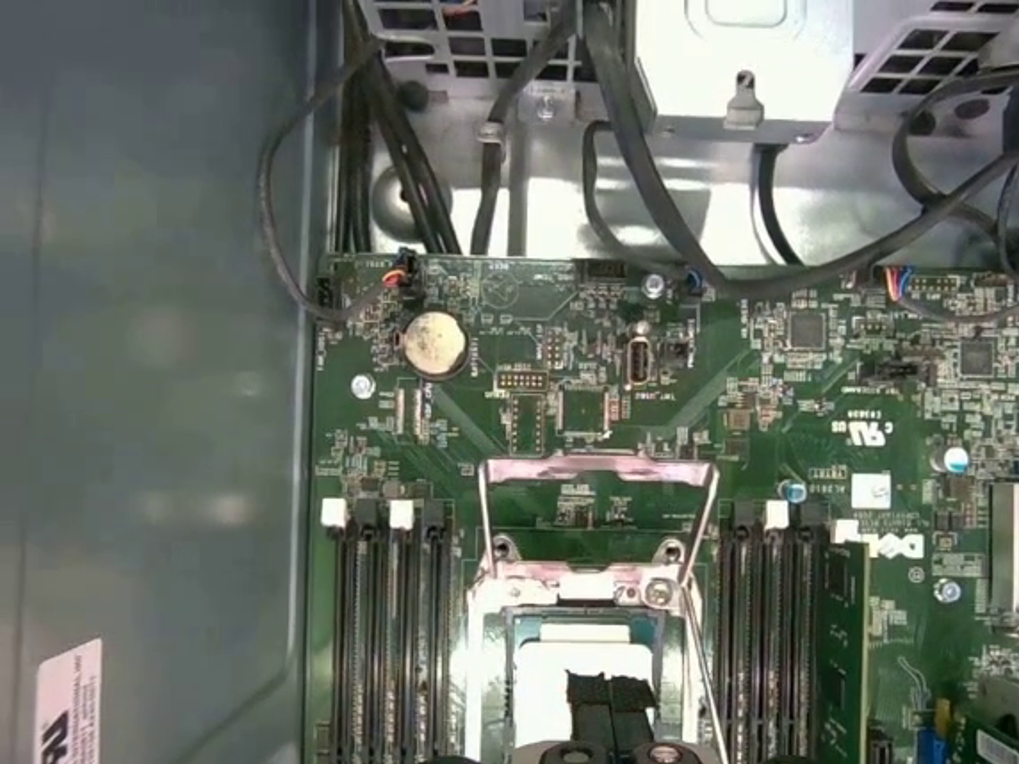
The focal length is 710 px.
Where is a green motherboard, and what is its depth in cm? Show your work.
Pixel: (852, 426)
Endpoints: (310, 534), (993, 534)
Span in pixels = 993 - 310 = 683 px
Actual span ~ 22.9 cm
Distance = focal length * actual span / span in pixels = 710 * 22.9 / 683 = 23.8 cm
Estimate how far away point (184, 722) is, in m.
0.160
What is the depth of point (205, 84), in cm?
16.5
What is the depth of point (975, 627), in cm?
23.7
